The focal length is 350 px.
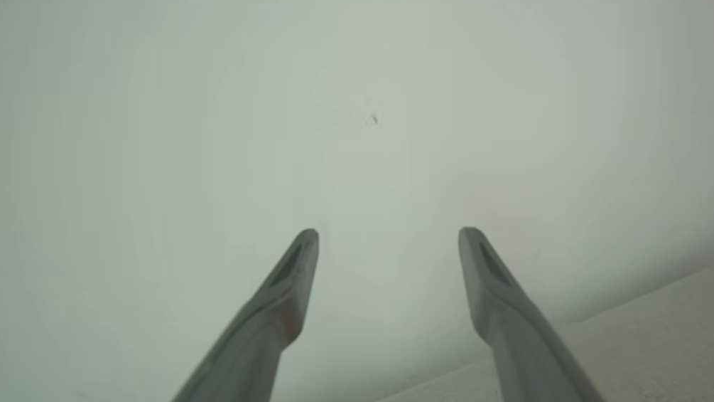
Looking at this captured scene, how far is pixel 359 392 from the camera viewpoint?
473 mm

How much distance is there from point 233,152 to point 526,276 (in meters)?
0.405

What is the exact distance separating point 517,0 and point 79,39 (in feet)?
1.381

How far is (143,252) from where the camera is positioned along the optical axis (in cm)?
38.0

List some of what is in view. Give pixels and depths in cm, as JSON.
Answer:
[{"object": "wall", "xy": [384, 65], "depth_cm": 36.6}]

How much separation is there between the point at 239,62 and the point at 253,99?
34 millimetres

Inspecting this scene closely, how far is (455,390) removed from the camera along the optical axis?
12.93 inches

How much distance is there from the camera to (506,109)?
396mm

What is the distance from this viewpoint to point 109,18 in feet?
1.064

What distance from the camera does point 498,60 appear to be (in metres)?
0.380

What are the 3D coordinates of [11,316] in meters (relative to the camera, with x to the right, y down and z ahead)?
(-0.374, 0.125, 0.377)

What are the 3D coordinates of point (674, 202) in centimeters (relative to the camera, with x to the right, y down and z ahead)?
(47.0, 0.0, 47.0)

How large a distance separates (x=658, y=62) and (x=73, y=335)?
0.769m

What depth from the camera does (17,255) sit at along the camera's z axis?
362 mm

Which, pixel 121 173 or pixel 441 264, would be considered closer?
pixel 121 173

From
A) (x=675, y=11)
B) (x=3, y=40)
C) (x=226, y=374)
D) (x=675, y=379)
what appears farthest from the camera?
(x=675, y=11)

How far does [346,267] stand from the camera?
419 mm

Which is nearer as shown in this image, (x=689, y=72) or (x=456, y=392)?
(x=456, y=392)
